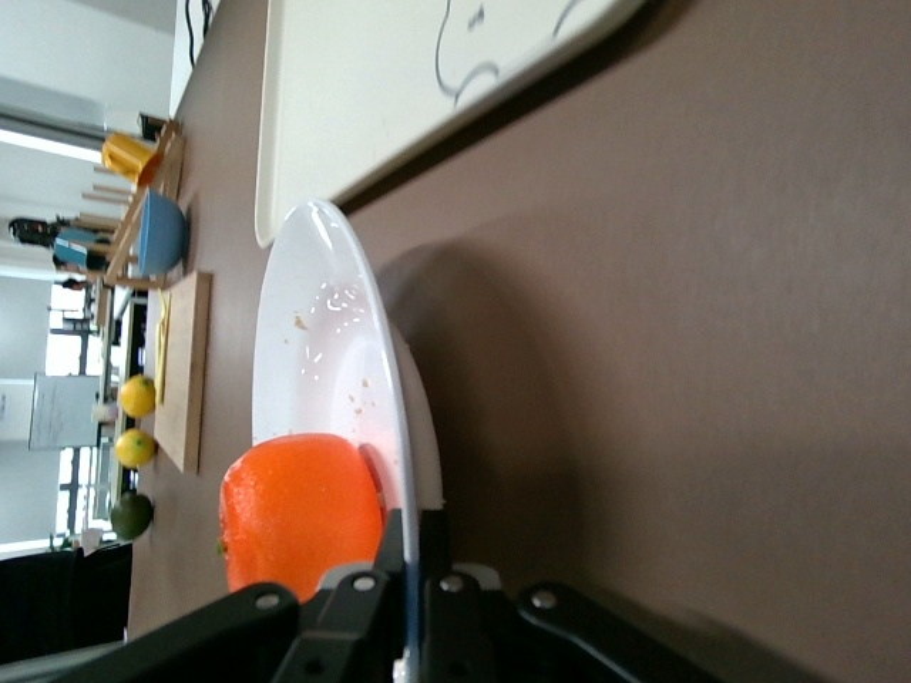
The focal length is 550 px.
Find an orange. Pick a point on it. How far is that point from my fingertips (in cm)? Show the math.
Where the fingertips would meet: at (422, 544), depth ≈ 16.4 cm
Orange: at (291, 512), depth ≈ 20.3 cm
Ahead = object depth - fingertip depth = 20.3 - 16.4 = 3.9 cm
Right of the fingertips ≈ -5.1 cm
Down from the fingertips ≈ 0.3 cm
Distance = √(ahead² + right² + down²) = √(3.9² + (-5.1)² + 0.3²) = 6.4 cm
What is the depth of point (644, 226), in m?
0.143
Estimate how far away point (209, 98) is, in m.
0.762
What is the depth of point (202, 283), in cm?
65.5
